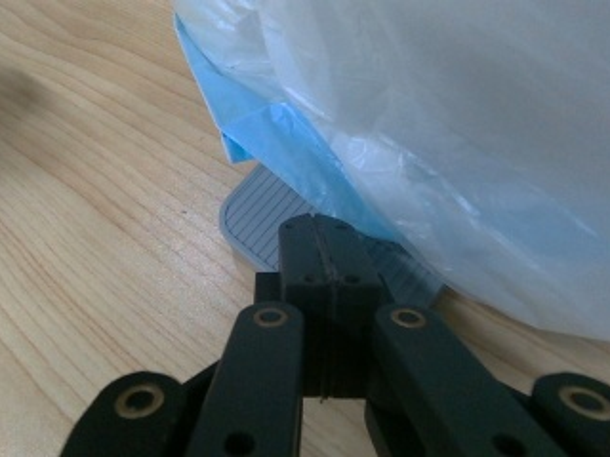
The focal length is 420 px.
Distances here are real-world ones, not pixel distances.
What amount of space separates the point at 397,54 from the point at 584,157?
33mm

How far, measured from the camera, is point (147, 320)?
12.3 centimetres

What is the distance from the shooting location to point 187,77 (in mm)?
194

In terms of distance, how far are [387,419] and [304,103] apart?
0.225 feet

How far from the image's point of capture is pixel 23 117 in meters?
0.18

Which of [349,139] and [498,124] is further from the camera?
[349,139]

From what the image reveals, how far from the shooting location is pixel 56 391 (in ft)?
0.37

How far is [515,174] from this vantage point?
0.07 m

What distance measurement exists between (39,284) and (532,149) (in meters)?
0.14

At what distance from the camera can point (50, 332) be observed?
0.12 meters

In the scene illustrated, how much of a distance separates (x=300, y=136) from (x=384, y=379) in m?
0.06

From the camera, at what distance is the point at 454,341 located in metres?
0.07

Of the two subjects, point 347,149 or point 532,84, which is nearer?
point 532,84

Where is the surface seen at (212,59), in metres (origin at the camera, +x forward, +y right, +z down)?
(0.114, -0.026, -0.047)

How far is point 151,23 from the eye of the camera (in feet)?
0.74

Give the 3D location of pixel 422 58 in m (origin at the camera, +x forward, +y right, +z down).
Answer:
(0.070, 0.019, -0.029)

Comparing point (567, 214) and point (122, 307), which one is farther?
point (122, 307)

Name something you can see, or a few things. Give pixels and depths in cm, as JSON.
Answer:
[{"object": "thin pale bag", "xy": [485, 122], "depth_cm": 7.1}, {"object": "grey ribbed pedal", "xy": [265, 221], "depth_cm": 12.6}]
